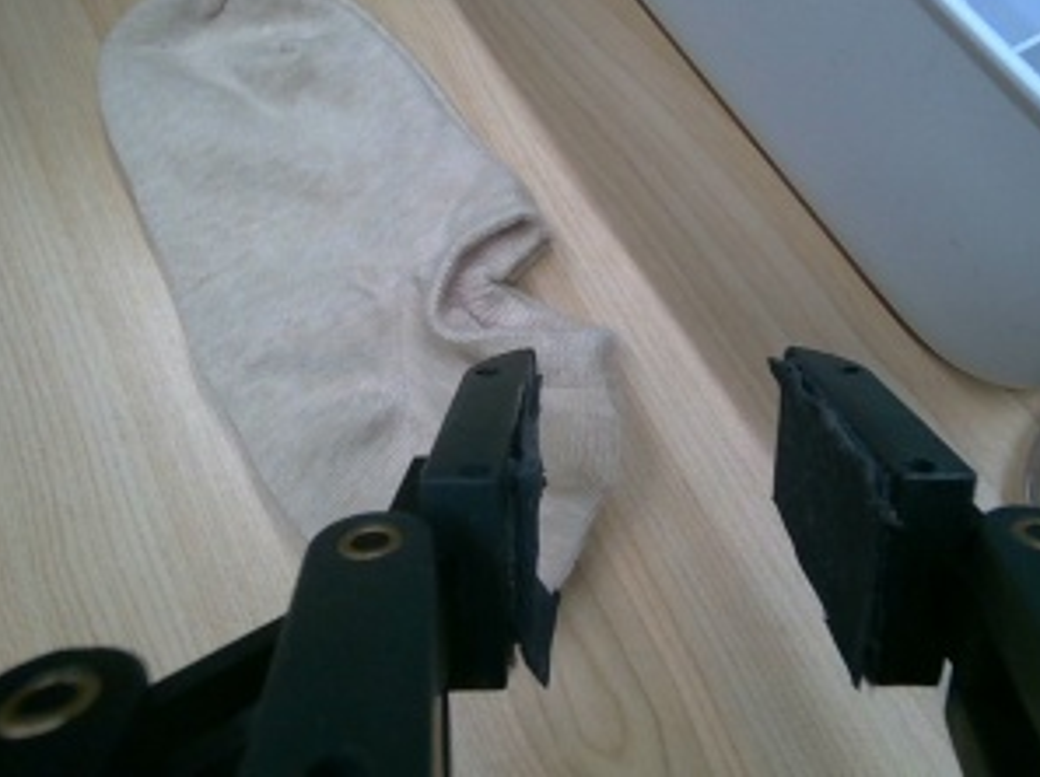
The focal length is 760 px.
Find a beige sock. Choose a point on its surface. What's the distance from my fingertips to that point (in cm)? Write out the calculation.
Where the fingertips would meet: pixel (654, 401), depth ≈ 11.2 cm
Beige sock: pixel (344, 229), depth ≈ 19.2 cm
Ahead = object depth - fingertip depth = 19.2 - 11.2 = 8.0 cm
Right of the fingertips ≈ -7.2 cm
Down from the fingertips ≈ -3.9 cm
Distance = sqrt(ahead^2 + right^2 + down^2) = sqrt(8.0^2 + (-7.2)^2 + (-3.9)^2) = 11.4 cm
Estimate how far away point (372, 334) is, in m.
0.18
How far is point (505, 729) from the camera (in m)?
0.15
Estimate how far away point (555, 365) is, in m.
0.18
